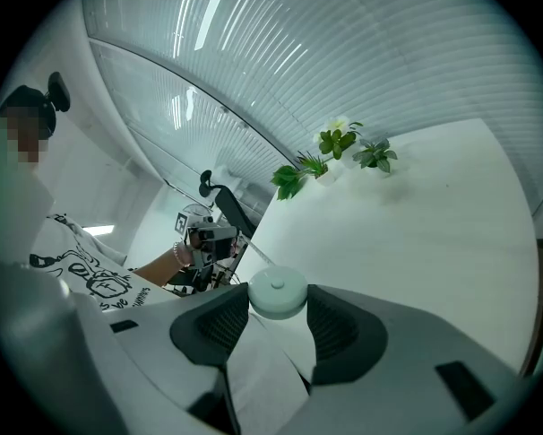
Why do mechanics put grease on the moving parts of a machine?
Grease reduces friction and wear between parts that rub against each other.
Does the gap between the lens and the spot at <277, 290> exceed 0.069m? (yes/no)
Yes.
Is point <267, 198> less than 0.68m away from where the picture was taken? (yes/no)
No.
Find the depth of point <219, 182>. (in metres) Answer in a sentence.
The distance from the camera to point <219, 182> is 1.44m.
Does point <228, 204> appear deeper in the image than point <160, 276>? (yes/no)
Yes.
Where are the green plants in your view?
The plants are on the white table, near its far edge by the blinds.
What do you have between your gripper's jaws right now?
a round, pale green-white object
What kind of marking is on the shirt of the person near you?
The white shirt has black drawings and lettering printed on it.
